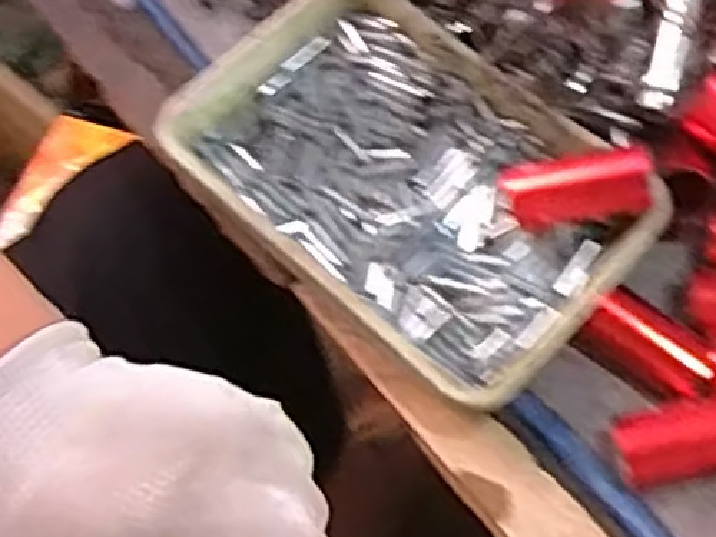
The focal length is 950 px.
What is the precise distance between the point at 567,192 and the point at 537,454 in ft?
0.373

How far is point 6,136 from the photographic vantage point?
111.5 cm

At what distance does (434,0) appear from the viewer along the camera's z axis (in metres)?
0.485

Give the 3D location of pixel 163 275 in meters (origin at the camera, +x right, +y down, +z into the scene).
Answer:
(-0.134, 0.004, 0.672)

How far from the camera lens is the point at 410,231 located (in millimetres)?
441

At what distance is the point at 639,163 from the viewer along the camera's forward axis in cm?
39.9

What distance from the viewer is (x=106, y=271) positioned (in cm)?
66.2

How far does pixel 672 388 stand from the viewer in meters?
0.391

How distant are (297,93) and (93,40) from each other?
4.77 inches

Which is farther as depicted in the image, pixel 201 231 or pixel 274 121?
pixel 201 231

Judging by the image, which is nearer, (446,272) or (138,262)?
(446,272)

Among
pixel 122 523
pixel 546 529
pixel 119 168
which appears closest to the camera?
pixel 122 523

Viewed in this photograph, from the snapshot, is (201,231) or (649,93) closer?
(649,93)

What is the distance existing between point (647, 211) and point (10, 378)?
0.261m

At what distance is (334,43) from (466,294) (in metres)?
0.149

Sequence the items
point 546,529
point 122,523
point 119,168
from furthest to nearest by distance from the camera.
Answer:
point 119,168, point 546,529, point 122,523

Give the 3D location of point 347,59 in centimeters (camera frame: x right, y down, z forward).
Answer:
(-0.5, -10.4, 47.0)

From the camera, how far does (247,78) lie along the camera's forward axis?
1.485 feet

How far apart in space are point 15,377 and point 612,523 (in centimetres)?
23.9

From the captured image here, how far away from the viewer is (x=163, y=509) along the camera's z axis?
273mm

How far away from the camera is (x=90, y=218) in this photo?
632 mm

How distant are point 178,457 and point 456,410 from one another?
0.168 m

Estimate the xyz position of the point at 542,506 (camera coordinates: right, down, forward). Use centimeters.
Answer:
(7.7, 9.9, 39.9)
